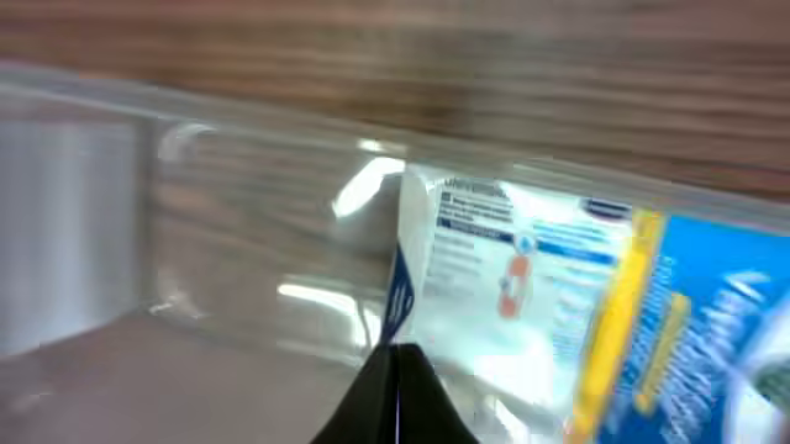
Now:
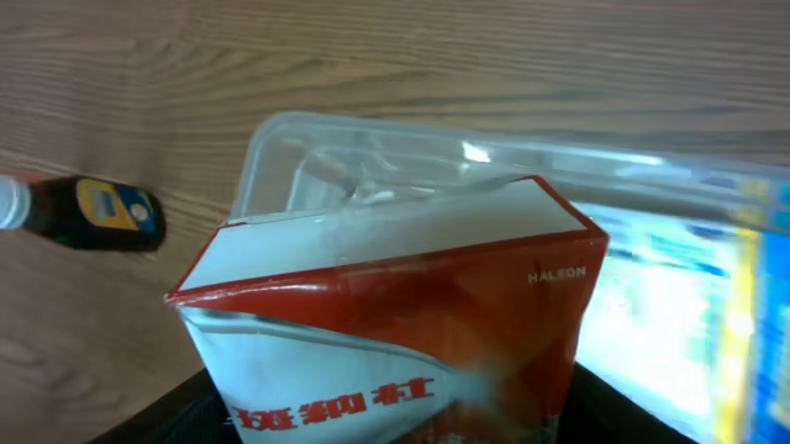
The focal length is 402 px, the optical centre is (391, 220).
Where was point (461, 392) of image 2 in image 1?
out of view
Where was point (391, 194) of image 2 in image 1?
[214, 128]
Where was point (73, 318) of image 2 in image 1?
out of view
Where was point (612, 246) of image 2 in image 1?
[485, 225]
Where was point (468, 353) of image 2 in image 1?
moved
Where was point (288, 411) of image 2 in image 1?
moved
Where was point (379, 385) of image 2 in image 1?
out of view
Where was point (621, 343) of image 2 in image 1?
[485, 338]
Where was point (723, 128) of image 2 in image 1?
[646, 42]
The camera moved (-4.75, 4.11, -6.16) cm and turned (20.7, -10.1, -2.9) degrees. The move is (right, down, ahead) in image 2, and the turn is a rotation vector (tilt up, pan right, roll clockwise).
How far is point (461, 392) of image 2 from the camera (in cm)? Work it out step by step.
In image 1: out of view, so can't triangulate
Estimated depth ~ 6.6 cm
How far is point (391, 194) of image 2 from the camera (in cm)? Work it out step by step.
In image 1: (214, 128)
Lens distortion: small
With the camera's turn undone = (214, 128) rotated by (-20.7, 10.1, 2.9) degrees = (297, 270)
Disparity in x = 297 - 391 = -94 px
Pixels from centre = 297 - 391 = -94 px
Depth = (focal length * move right - pixels from centre * move ahead) / disparity = (402 * (-4.75) - (-94) * (-6.16)) / (-94) = (-1909.5 - 579.04) / (-94) = -2488.54 / (-94) = 26.5 cm
